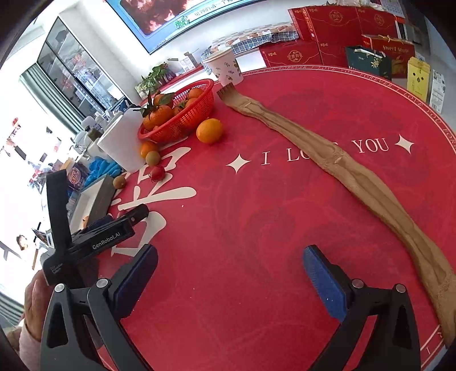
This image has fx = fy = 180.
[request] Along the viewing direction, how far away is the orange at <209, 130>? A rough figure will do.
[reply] 21 centimeters
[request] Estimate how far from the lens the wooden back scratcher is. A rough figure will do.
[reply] 10 centimeters
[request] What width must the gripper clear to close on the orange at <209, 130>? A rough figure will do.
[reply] 4 centimeters
